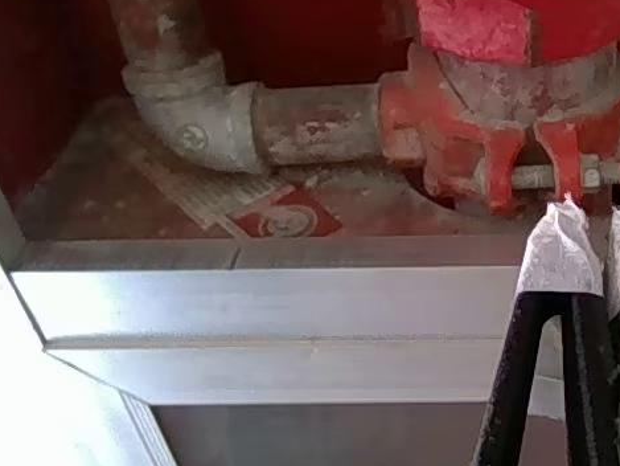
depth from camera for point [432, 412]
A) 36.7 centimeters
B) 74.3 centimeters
A) 36.7 centimeters
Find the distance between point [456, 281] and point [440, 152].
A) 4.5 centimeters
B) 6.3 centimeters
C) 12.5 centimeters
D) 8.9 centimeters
B) 6.3 centimeters
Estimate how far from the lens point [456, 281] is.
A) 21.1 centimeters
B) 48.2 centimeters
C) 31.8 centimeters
C) 31.8 centimeters
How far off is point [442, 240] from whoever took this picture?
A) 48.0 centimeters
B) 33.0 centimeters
B) 33.0 centimeters
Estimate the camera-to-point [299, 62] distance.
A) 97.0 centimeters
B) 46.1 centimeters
B) 46.1 centimeters
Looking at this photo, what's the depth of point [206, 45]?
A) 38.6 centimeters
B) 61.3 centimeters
A) 38.6 centimeters
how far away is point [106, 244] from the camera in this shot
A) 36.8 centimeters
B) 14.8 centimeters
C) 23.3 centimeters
A) 36.8 centimeters
